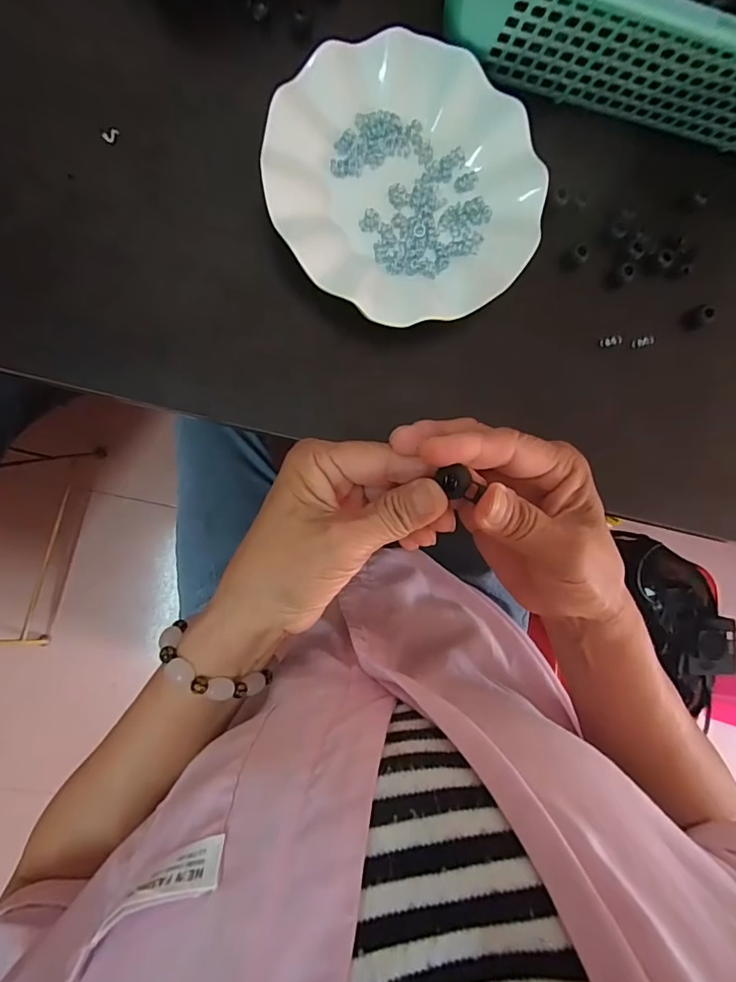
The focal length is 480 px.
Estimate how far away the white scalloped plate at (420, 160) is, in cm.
31.9
